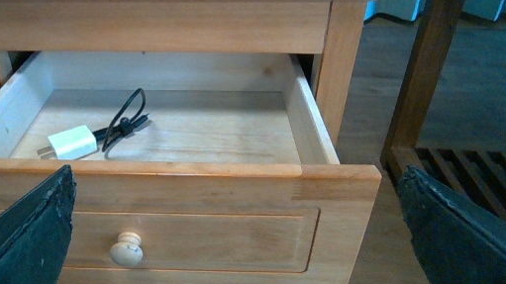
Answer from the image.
In distance from the camera, the round pale knob compared with the charger is closer.
Along the image's vertical axis, the charger is displaced from the open drawer near (208, 216) in this direction: up.
To line the charger up with the gripper, the robot's other arm would have to move it in this image to the right.
Centring the round pale knob horizontally in the photo means moving it to the right.
